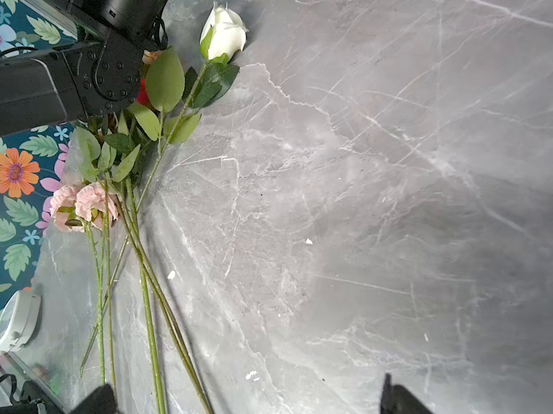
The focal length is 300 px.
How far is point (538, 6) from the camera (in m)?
0.183
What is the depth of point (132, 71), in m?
0.298
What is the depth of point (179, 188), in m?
0.378
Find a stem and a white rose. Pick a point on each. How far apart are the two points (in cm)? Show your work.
Stem: pixel (130, 190), depth: about 41.3 cm
White rose: pixel (225, 22), depth: about 33.0 cm
Offset across the image: about 21.2 cm
Depth offset = 41.3 - 33.0 = 8.3 cm
Straight-line distance = sqrt(offset across the image^2 + depth offset^2) = sqrt(21.2^2 + 8.3^2) = 22.8 cm
